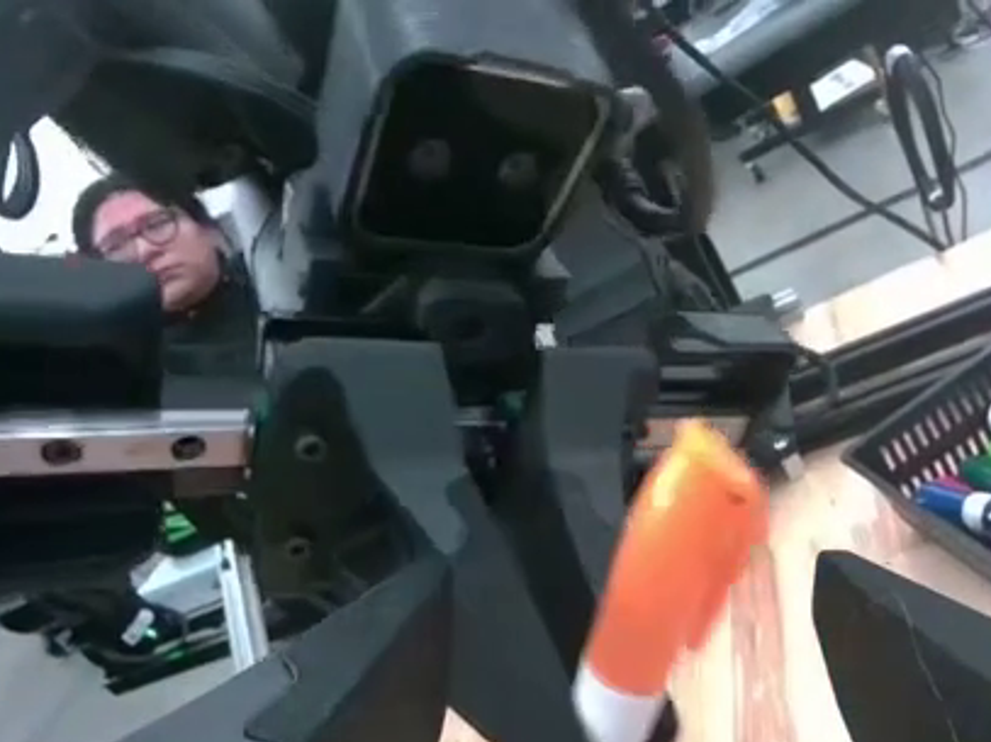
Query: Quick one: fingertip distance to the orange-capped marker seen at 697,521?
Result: Roughly 1.7 centimeters.
